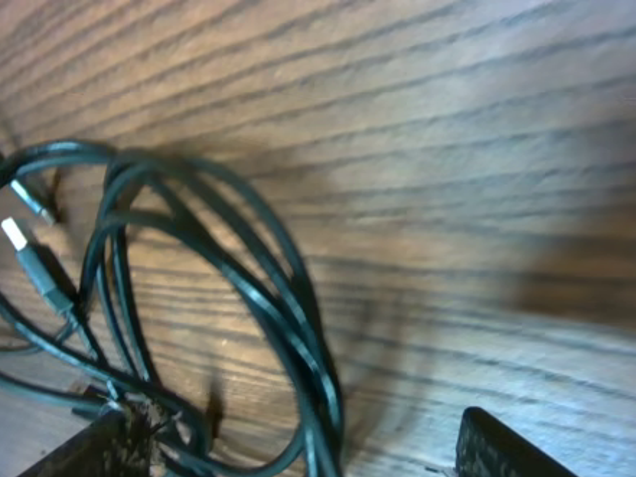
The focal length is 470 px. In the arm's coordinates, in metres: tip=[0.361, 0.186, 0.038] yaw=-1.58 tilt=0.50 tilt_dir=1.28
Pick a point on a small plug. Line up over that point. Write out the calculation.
Small plug: at (49, 278)
Spot straight below the gripper: (385, 337)
Offset right in the image ≈ -0.132 m
Offset up in the image ≈ 0.000 m
Image right, in the arm's axes = (cos(yaw), sin(yaw)) = (cos(-1.58), sin(-1.58)) = (-0.009, -1.000)
Image up, in the arm's axes = (-sin(yaw), cos(yaw)) = (1.000, -0.009)
Move = offset right × image right + offset up × image up = -0.132 × (-0.009, -1.000) + 0.000 × (1.000, -0.009) = (0.001, 0.132) m
Target = tip + move = (0.361, 0.186) + (0.001, 0.132) = (0.362, 0.318) m
Length of the move = √(0.001² + 0.132²) = 0.132 m
Lined up before moving (within 0.02 m)? 0.132 ≥ 0.02, so no
